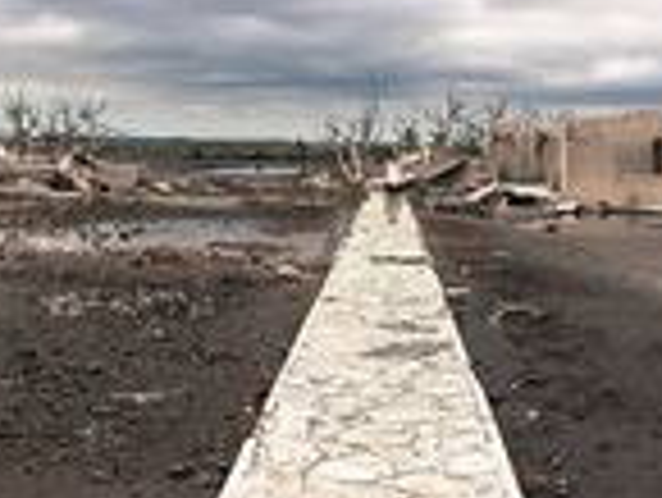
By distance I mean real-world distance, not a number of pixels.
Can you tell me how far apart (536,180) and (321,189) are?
21.5 ft

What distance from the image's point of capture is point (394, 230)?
906 inches

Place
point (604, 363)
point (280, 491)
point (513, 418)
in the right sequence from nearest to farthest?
1. point (280, 491)
2. point (513, 418)
3. point (604, 363)

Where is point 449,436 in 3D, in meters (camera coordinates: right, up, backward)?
(0.53, -0.83, -7.96)

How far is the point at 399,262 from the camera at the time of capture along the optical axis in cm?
1751

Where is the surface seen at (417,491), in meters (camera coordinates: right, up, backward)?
(0.34, -0.92, -6.88)

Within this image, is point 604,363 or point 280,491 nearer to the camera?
point 280,491

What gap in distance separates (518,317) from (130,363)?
3818 mm

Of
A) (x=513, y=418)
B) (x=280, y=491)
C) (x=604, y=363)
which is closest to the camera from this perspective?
(x=280, y=491)

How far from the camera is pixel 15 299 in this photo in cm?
1487

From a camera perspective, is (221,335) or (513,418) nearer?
(513,418)

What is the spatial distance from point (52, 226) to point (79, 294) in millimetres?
10438

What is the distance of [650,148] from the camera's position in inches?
1214

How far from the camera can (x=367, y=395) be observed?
29.8 ft

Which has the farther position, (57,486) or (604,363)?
(604,363)

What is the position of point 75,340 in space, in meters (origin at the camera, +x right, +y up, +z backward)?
(-1.74, -0.62, -12.43)

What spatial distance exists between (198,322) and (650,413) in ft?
16.2

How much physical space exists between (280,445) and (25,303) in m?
7.20

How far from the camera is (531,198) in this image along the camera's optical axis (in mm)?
31387

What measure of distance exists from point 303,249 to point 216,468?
46.8 feet

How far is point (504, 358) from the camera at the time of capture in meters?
11.8

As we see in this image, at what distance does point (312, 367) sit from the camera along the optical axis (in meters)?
9.97

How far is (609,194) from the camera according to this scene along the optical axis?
30876mm
